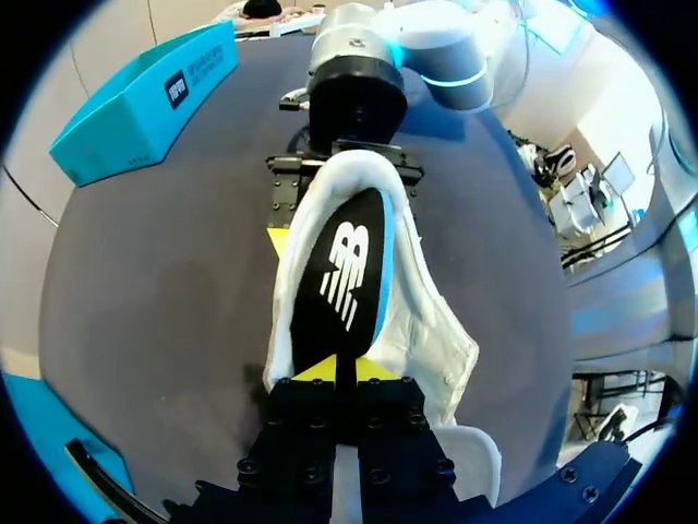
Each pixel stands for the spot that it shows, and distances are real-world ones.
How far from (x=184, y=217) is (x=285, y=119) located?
195 mm

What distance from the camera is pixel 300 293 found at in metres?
0.117

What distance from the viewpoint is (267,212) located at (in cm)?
22.2

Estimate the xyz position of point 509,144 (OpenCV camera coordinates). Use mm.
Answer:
(348, -263, 351)

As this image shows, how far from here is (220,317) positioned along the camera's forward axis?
0.600ft

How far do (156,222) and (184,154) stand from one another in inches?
4.43

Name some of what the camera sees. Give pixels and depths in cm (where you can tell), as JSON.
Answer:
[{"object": "shoe", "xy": [431, 329]}, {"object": "insole", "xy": [344, 274], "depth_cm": 11.0}]

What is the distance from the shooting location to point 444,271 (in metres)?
0.226

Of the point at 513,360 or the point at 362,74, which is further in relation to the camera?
the point at 513,360

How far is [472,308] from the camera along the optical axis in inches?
8.53

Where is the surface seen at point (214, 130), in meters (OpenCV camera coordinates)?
(-0.199, -0.205, 0.258)

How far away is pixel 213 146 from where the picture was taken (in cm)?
24.7

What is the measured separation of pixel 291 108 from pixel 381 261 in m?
0.184

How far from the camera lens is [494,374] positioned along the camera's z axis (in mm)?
195

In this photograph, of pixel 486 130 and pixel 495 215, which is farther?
pixel 486 130

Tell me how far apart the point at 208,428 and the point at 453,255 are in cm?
30.5

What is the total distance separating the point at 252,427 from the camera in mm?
154

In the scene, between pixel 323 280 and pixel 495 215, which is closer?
pixel 323 280
